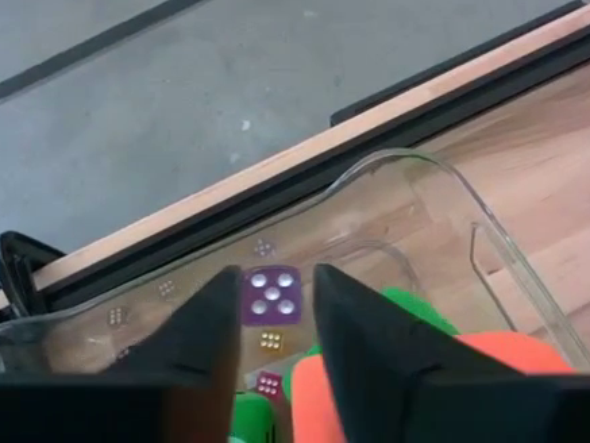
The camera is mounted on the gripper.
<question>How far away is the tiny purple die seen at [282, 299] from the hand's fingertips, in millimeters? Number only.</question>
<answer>8</answer>
